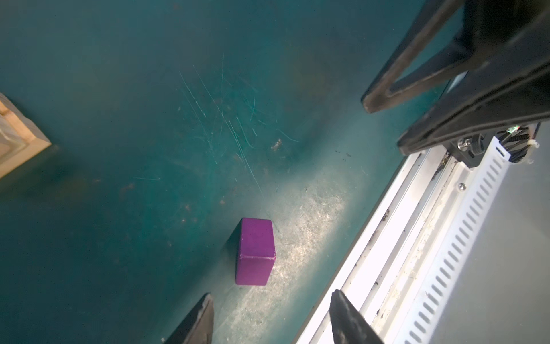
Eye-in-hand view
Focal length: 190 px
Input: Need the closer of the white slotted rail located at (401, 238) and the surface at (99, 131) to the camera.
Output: That's the surface at (99, 131).
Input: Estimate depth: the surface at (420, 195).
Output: I'd estimate 23.0 cm.
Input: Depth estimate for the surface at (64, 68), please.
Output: Somewhere near 16.2 cm.
